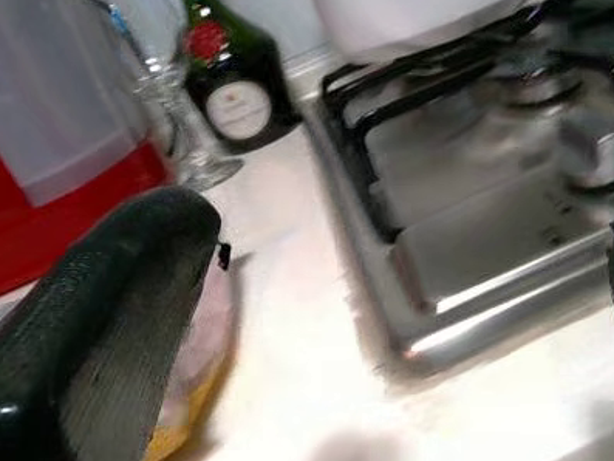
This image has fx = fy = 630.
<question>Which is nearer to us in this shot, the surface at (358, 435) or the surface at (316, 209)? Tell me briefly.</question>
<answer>Closer: the surface at (358, 435)</answer>
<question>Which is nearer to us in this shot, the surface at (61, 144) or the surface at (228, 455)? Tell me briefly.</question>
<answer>Closer: the surface at (228, 455)</answer>
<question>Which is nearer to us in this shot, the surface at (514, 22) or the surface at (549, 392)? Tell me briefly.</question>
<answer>Closer: the surface at (549, 392)</answer>
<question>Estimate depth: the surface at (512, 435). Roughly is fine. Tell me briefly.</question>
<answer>About 17 cm.</answer>
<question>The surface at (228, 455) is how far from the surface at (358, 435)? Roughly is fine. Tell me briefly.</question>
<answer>I'd say 5 cm.</answer>
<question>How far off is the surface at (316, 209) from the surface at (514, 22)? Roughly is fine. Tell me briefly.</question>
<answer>I'd say 21 cm.</answer>
